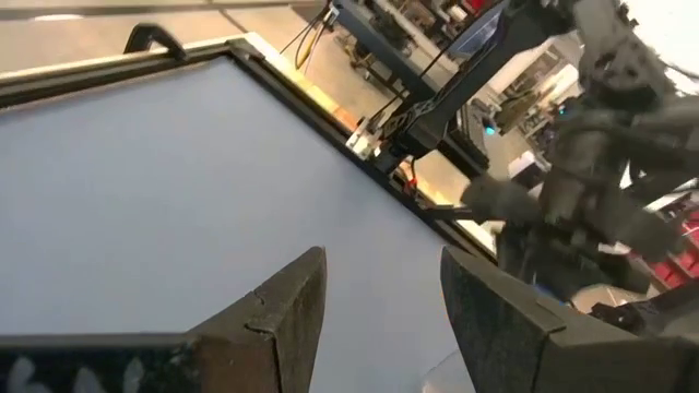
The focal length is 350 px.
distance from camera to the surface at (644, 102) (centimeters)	29.2
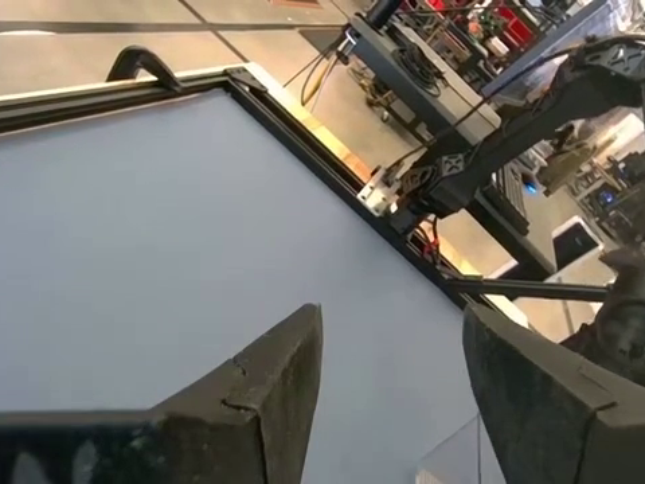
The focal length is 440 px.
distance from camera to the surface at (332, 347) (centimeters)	49.1
